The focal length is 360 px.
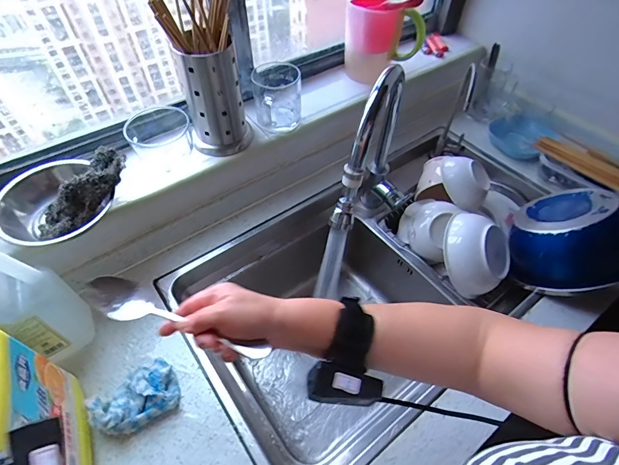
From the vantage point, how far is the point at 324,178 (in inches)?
31.72

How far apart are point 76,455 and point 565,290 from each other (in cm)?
74.0

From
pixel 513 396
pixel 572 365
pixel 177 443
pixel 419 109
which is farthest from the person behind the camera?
pixel 419 109

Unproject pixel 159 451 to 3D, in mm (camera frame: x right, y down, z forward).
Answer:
(-202, 293, 487)

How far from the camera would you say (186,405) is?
52.5cm

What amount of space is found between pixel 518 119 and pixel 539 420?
786mm

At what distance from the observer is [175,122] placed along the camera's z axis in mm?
651

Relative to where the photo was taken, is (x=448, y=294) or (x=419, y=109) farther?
(x=419, y=109)

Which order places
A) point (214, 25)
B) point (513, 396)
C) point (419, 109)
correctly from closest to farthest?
point (513, 396) < point (214, 25) < point (419, 109)

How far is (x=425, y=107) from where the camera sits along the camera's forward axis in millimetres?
989

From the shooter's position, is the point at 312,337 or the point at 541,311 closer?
the point at 312,337

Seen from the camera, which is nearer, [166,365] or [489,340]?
[489,340]

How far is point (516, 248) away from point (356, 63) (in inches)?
20.11

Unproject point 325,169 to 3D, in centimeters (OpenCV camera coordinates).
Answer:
(3.6, -14.0, 81.3)

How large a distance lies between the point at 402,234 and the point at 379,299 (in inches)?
7.60

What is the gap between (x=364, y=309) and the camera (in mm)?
364

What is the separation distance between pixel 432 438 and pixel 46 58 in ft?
3.112

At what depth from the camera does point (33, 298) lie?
19.88 inches

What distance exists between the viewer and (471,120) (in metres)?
0.940

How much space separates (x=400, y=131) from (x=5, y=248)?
37.77 inches

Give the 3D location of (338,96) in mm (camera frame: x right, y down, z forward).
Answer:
(71, -336, 897)

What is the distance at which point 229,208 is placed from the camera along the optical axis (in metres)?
0.752

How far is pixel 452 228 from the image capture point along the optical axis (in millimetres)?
694
